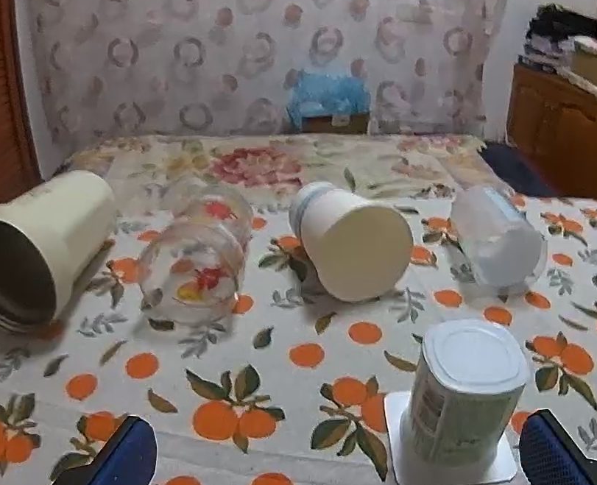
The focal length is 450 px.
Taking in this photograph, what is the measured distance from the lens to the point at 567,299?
303 millimetres

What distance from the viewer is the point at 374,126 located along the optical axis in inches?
86.27

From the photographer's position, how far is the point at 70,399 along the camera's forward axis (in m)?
0.231

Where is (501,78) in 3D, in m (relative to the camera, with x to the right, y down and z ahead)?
(1.049, -0.898, 2.124)

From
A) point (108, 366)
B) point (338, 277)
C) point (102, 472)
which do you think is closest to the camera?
point (102, 472)

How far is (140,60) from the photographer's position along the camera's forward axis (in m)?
1.942

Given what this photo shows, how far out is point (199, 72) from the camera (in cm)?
200.9

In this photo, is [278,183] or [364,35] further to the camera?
[364,35]

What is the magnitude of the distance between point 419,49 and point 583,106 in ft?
2.701

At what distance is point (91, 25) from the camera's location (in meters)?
1.816

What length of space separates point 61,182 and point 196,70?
1.864 meters

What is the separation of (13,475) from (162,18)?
82.53 inches

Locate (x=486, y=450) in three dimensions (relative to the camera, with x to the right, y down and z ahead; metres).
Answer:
(0.086, 0.095, 0.180)

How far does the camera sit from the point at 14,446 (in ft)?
0.652

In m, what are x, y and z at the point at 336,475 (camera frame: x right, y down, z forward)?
(0.016, 0.109, 0.192)

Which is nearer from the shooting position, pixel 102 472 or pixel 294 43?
pixel 102 472

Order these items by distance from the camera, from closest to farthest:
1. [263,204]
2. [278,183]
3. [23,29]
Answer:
[263,204]
[278,183]
[23,29]

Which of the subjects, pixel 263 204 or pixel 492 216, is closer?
pixel 492 216

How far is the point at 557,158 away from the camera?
5.977ft

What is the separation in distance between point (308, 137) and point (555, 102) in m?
1.234

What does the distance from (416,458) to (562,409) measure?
9.6cm

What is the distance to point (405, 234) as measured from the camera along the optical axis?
11.73 inches

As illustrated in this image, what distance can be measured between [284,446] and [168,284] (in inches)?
6.16
